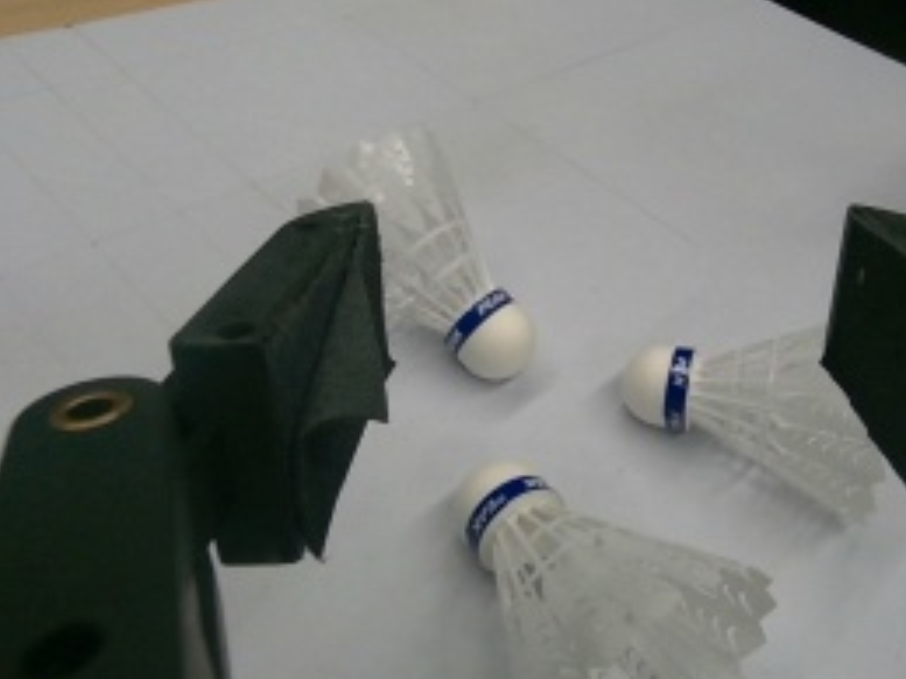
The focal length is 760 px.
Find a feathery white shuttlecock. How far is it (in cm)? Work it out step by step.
Pixel: (442, 295)
Opposite edges: (354, 152), (513, 374)
Apparent size = √((513 − 354)² + (374 − 152)²) = 273 px
True size ≈ 8.2 cm
Depth = focal length × true size ÷ apparent size = 760 × 8.2 ÷ 273 = 22.8 cm
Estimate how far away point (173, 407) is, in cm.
7.2
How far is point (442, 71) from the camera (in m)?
0.39
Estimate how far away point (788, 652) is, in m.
0.20
